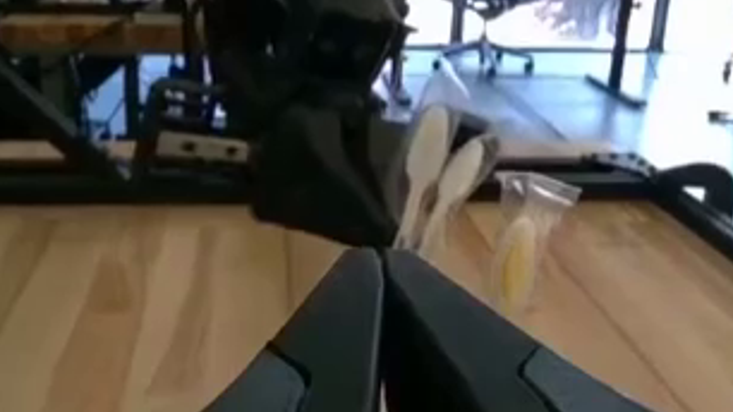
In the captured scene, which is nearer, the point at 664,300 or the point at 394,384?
the point at 394,384

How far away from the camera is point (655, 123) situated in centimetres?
373.0

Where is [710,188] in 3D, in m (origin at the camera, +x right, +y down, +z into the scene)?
(0.310, -0.017, 0.725)

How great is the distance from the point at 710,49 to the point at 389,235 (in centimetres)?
476.3

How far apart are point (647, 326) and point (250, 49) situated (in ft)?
1.075

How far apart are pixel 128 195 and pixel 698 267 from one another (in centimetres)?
46.9

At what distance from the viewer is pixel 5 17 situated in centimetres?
155.9

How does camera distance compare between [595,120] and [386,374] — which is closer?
[386,374]

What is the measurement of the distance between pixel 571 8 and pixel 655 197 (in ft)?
12.814

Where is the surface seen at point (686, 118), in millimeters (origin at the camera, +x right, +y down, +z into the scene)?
(1543, -430, 3856)

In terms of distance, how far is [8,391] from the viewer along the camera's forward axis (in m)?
0.425

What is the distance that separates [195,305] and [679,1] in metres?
4.531

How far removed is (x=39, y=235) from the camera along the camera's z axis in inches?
23.94

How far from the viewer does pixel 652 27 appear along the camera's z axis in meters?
4.491

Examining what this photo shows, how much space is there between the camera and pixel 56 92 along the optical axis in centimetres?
163.1

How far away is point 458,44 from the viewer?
4.399 m

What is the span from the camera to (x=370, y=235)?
0.327 metres

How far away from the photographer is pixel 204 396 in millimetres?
434

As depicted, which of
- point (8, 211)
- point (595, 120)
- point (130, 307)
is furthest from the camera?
point (595, 120)

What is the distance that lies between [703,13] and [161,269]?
4.559 meters

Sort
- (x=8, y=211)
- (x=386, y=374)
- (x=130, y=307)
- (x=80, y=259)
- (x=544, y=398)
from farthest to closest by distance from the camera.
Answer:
1. (x=8, y=211)
2. (x=80, y=259)
3. (x=130, y=307)
4. (x=386, y=374)
5. (x=544, y=398)

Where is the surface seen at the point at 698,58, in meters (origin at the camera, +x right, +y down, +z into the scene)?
(1.896, -0.852, 4.543)

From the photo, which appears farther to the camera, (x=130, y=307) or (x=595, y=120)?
(x=595, y=120)
